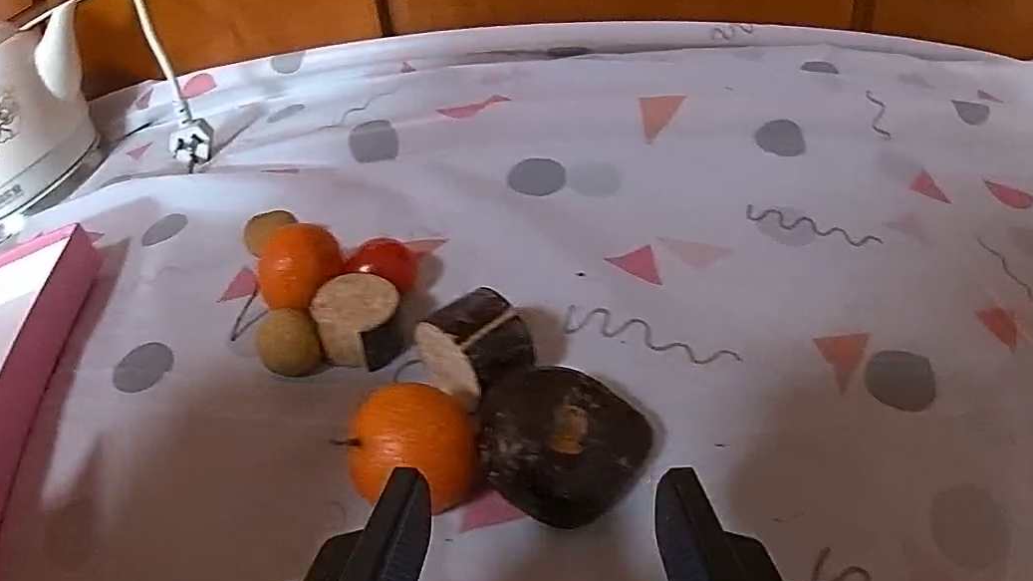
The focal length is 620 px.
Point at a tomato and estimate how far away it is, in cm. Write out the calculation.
Position in the image: (386, 258)
Edges: (354, 250), (416, 272)
Span in the image = √((416 − 354)² + (272 − 250)²) = 66 px
Actual span ≈ 2.7 cm
Depth = focal length × actual span / span in the image = 620 × 2.7 / 66 = 25.4 cm
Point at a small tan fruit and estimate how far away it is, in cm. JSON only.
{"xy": [286, 335], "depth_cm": 21.4}
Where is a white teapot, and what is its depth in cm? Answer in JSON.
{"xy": [37, 110], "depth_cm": 34.8}
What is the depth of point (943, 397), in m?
0.189
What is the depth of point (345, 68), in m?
0.435
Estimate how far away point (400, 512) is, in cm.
10.0
